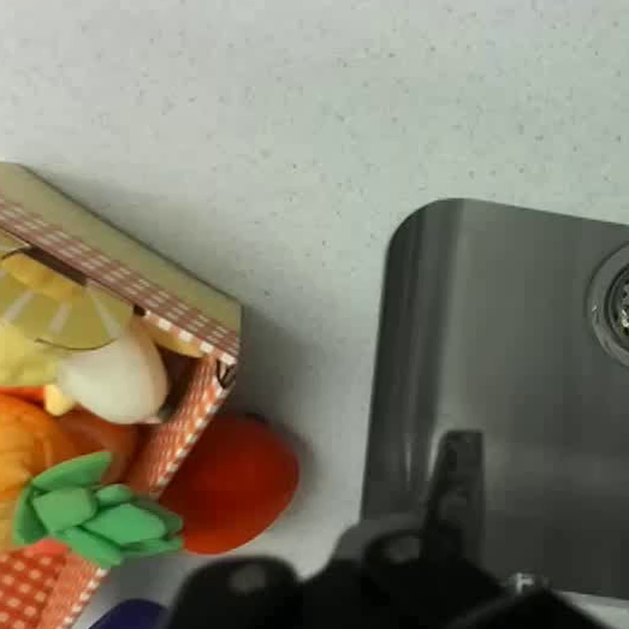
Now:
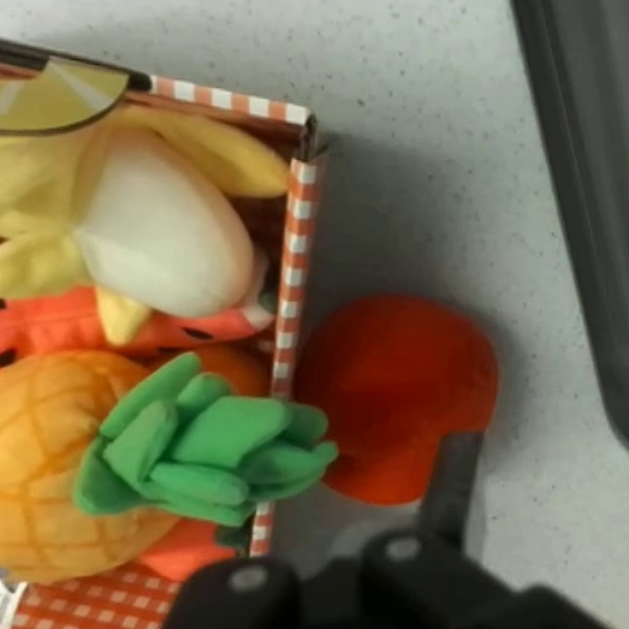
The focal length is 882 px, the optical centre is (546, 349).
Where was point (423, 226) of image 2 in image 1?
[280, 375]
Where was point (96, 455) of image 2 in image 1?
[28, 500]
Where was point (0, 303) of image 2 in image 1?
out of view
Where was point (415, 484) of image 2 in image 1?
[219, 549]
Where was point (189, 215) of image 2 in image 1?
[135, 370]
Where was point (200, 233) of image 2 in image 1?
[138, 382]
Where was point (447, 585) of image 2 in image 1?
on the gripper
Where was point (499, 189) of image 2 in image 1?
[338, 372]
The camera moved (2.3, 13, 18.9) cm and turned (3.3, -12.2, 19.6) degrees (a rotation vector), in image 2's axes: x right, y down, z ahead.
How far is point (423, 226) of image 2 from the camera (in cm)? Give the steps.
In image 1: (280, 375)
Lens distortion: small
Without the rotation = (280, 375) rotated by (-3.3, 12.2, -19.6) degrees = (502, 477)
Parallax in y = 477 - 226 = 251 px
Pixels from centre = 477 - 349 = 128 px
Depth = (focal length · move down - pixels from centre · move ahead) / parallax = (882 · 13 - 128 · 18.9) / 251 = (11466 - 2419.2) / 251 = 9046.8 / 251 = 36.0 cm
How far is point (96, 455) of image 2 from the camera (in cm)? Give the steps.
In image 1: (28, 500)
Lens distortion: small
Without the rotation = (28, 500) rotated by (-3.3, 12.2, -19.6) degrees = (327, 661)
Parallax in x = 327 - 96 = 231 px
Pixels from centre = 327 - 546 = -219 px
Depth = (focal length · move right - pixels from centre · move ahead) / parallax = (882 · 2.3 - (-219) · 18.9) / 231 = (2028.6 - (-4139.1)) / 231 = 6167.7 / 231 = 26.7 cm
